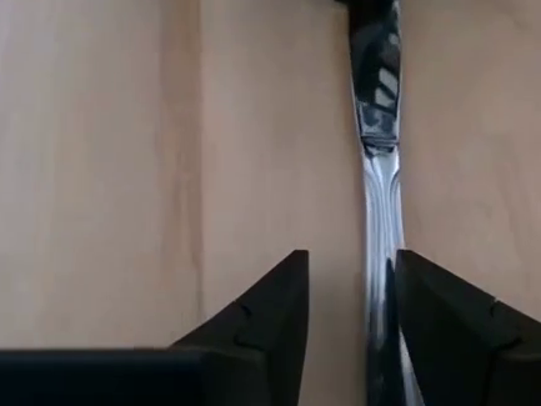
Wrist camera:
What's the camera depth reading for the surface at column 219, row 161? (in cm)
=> 12.5
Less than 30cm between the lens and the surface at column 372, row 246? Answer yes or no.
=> Yes
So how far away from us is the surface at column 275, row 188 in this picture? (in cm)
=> 12.2
